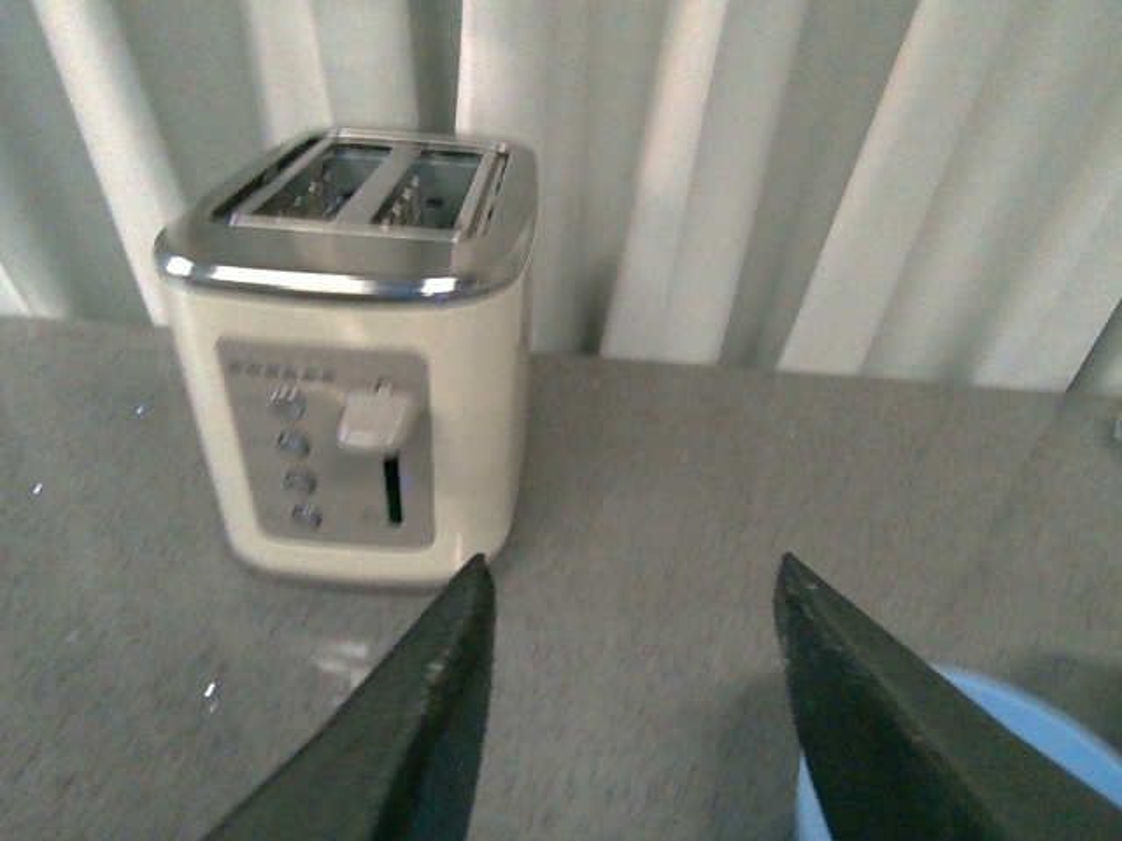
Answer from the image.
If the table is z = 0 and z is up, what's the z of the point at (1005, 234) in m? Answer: 0.140
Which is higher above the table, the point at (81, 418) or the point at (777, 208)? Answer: point at (777, 208)
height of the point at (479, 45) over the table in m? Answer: 0.240
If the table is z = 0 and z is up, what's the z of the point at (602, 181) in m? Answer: 0.152
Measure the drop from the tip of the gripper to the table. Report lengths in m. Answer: 0.206
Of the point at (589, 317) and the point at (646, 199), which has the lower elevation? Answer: point at (589, 317)
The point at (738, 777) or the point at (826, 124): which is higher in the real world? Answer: point at (826, 124)
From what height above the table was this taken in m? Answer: 0.279
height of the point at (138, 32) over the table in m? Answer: 0.228
